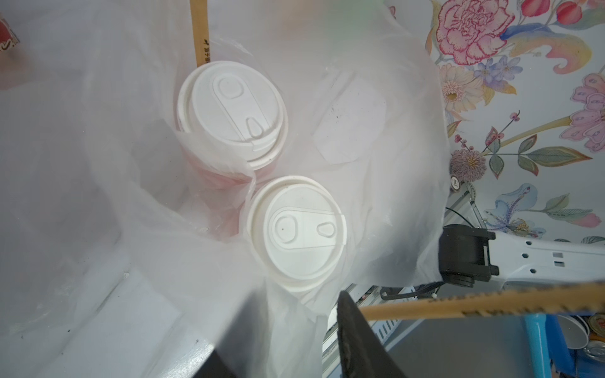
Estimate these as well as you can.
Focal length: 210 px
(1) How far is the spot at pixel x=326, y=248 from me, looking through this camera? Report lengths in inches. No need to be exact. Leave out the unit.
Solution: 6
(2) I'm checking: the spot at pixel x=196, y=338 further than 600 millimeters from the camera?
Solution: No.
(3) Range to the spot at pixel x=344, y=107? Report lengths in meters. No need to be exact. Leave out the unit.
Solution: 0.46
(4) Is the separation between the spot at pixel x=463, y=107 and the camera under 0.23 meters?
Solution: No.
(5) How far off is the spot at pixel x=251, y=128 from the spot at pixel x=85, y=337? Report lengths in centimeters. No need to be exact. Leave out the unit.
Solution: 28
